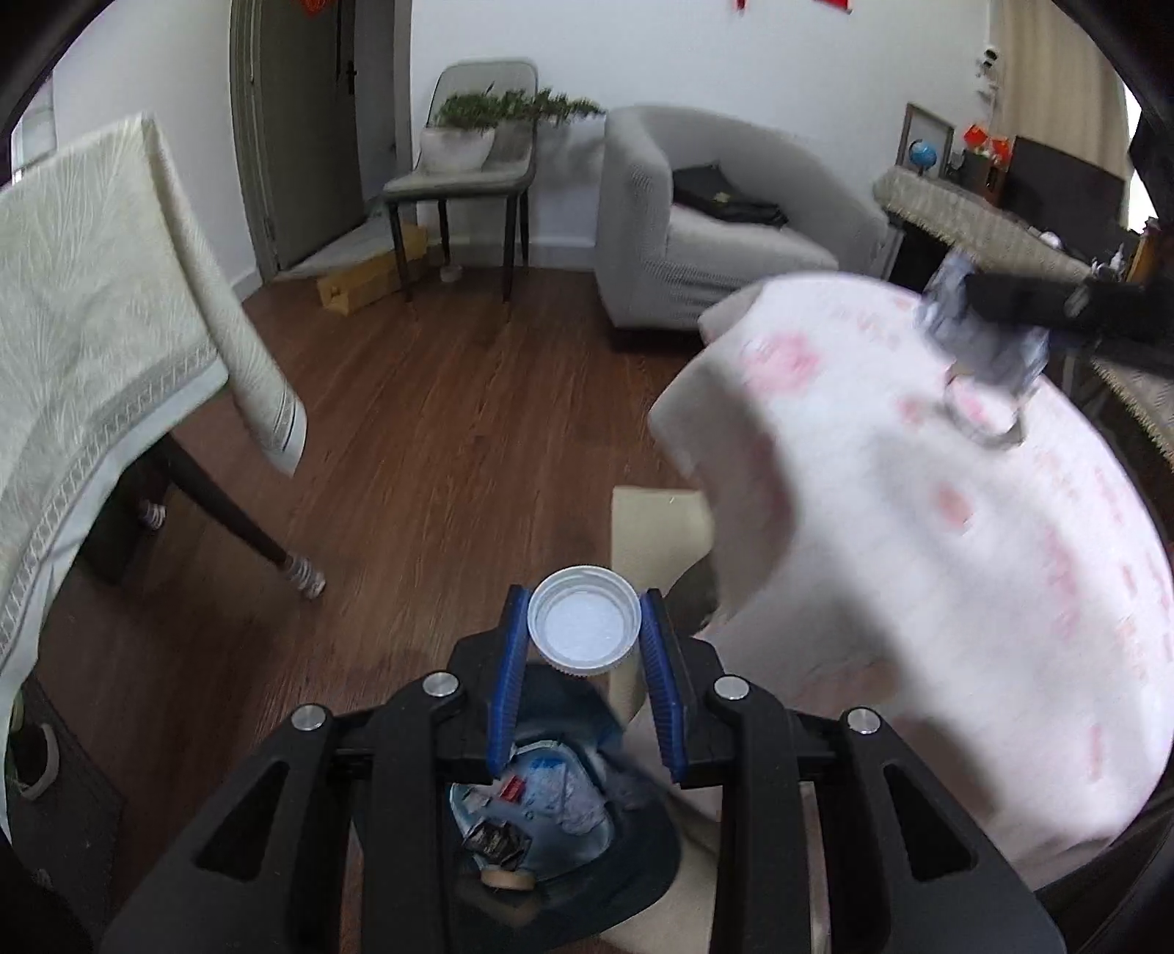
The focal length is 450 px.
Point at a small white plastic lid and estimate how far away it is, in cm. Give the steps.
Position in the image: (585, 610)
Edge pixels: (545, 580), (623, 657)
Span in pixels = sqrt((623 - 545)^2 + (657 - 580)^2) = 110 px
Physical span ≈ 3.1 cm
Distance from the camera = focal length * physical span / span in pixels = 450 * 3.1 / 110 = 12.7 cm
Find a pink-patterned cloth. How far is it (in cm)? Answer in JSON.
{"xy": [910, 571], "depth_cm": 12.6}
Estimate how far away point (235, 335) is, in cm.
31.9
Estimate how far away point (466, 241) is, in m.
1.499
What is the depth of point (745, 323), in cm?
23.5
